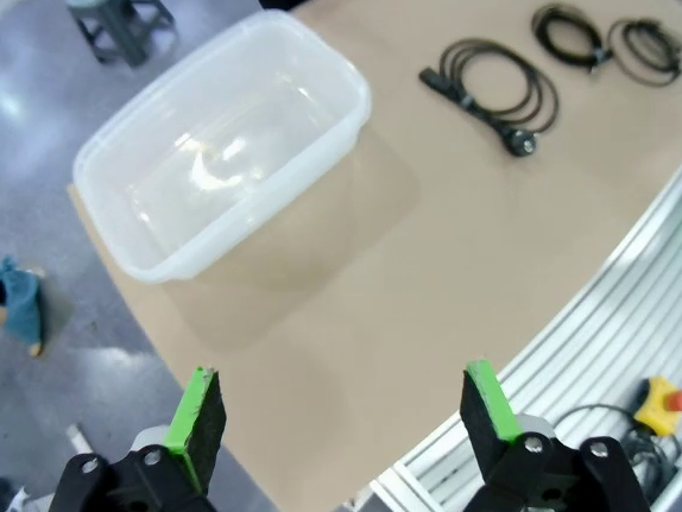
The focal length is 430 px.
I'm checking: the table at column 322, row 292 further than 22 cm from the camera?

yes

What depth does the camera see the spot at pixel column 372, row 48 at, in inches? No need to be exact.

roughly 23 in

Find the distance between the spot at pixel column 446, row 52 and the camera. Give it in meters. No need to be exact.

roughly 0.58 m

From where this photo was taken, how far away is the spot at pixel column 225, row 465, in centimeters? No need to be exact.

roughly 132 cm

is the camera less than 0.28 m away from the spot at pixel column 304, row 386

no

